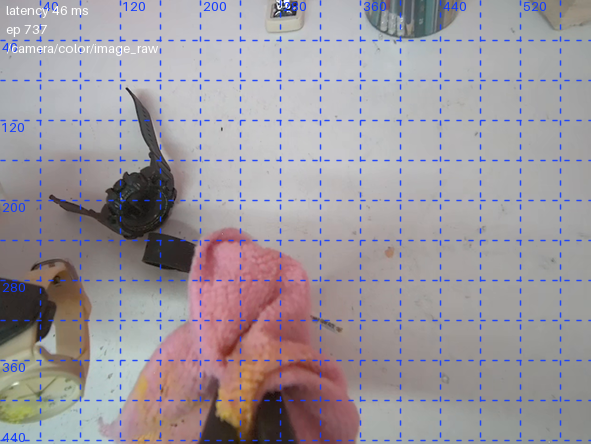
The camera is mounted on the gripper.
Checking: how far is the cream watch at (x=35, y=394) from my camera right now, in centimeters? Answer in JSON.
{"answer_cm": 11.0}

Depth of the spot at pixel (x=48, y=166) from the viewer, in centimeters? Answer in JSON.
{"answer_cm": 28.8}

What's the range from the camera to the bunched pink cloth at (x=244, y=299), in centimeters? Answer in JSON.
{"answer_cm": 8.5}

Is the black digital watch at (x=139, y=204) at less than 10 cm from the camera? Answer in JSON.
{"answer": false}

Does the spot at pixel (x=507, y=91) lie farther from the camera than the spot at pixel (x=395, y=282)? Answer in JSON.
{"answer": true}

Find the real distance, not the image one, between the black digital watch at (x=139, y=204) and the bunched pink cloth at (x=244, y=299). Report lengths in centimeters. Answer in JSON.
{"answer_cm": 18.6}

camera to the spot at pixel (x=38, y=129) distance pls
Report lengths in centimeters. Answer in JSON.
{"answer_cm": 30.8}

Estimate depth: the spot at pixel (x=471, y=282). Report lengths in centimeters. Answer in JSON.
{"answer_cm": 22.7}

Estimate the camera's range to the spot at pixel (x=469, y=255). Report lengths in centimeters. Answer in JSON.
{"answer_cm": 23.3}

